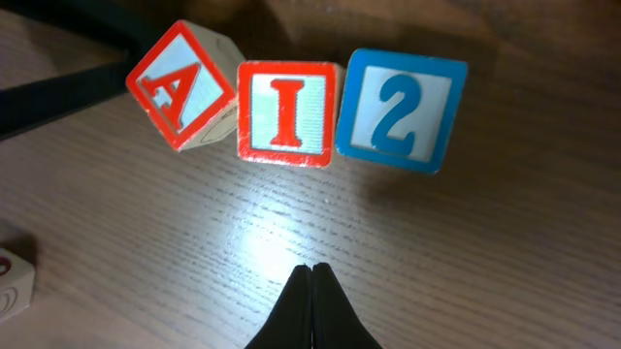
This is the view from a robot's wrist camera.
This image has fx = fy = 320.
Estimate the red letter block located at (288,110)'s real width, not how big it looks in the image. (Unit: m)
0.029 meters.
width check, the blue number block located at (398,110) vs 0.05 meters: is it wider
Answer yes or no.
No.
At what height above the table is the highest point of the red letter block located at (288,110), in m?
0.031 meters.
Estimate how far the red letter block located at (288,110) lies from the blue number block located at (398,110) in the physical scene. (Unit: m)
0.031 meters.
